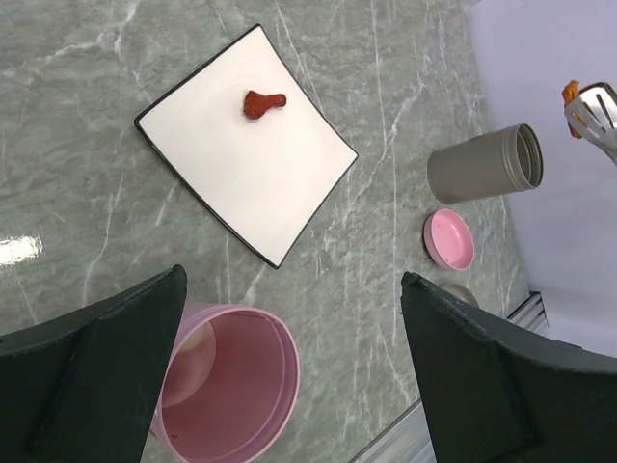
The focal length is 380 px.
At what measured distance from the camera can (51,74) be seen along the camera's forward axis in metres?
0.338

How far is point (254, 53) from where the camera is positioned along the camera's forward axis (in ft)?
1.497

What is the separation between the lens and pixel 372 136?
1.972ft

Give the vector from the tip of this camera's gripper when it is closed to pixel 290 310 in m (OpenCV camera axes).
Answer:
(-0.015, 0.077, 0.321)

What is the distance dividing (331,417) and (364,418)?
0.064 meters

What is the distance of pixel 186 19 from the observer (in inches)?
16.74

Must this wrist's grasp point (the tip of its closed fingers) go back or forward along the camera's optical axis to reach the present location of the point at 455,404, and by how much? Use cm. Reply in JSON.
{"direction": "back", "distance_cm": 5.4}

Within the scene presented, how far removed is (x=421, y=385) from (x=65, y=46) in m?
0.411

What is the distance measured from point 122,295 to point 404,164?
59.2 cm

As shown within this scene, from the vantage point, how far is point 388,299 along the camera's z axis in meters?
0.583

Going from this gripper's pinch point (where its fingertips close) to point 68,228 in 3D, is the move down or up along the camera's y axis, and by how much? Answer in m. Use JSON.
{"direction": "up", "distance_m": 0.023}

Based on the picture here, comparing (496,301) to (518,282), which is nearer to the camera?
(496,301)

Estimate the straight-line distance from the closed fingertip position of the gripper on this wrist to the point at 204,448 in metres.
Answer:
0.191

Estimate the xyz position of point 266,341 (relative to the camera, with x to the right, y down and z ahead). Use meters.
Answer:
(-0.033, 0.088, 0.308)

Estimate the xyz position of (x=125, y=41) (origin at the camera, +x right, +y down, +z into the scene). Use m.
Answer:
(-0.185, -0.196, 0.381)

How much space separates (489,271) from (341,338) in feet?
1.423

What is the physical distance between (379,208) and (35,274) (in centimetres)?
44.7

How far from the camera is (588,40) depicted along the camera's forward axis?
29.11 inches

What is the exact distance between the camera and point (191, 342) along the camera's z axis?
38.2 cm

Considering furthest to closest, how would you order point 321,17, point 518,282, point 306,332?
point 518,282, point 321,17, point 306,332

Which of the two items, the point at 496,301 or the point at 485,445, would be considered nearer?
the point at 485,445

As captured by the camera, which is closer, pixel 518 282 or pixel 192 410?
pixel 192 410

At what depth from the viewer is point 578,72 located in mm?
763

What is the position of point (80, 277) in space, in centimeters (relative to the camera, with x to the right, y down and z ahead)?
(-20.3, 3.9, 33.5)

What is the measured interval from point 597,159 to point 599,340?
41.4 centimetres

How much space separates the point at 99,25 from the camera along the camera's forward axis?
14.46 inches

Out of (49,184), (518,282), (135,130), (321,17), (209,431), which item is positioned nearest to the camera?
(209,431)
